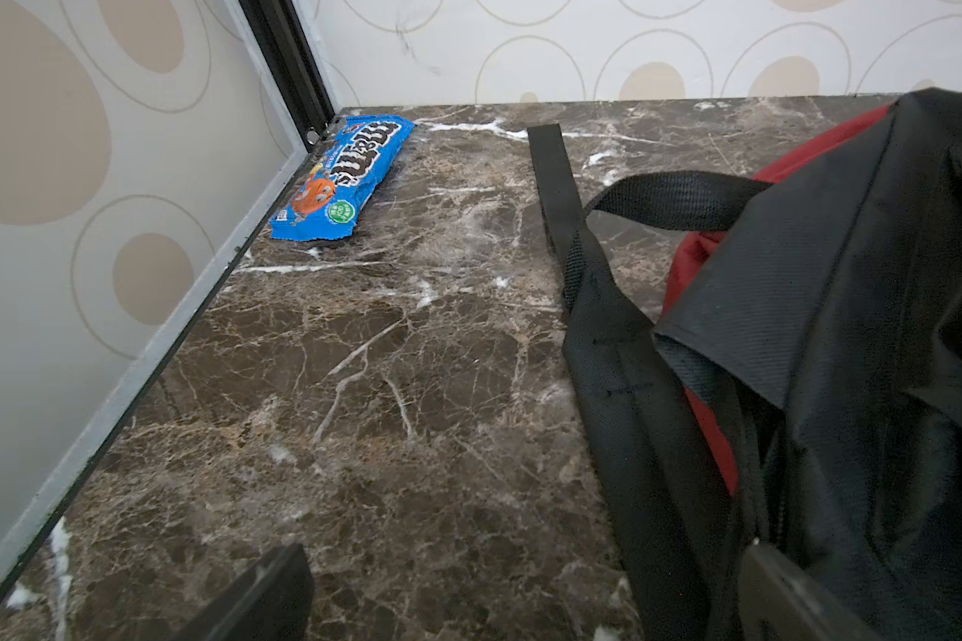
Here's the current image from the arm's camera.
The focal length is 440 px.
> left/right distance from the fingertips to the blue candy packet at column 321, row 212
left: 12.9 centimeters
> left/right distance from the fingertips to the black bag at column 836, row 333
right: 9.9 centimeters
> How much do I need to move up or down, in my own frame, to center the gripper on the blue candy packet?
up: 1.4 centimeters
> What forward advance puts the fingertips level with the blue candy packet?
22.0 centimeters
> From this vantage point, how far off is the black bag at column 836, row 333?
14.0 centimeters
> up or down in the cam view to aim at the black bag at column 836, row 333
up
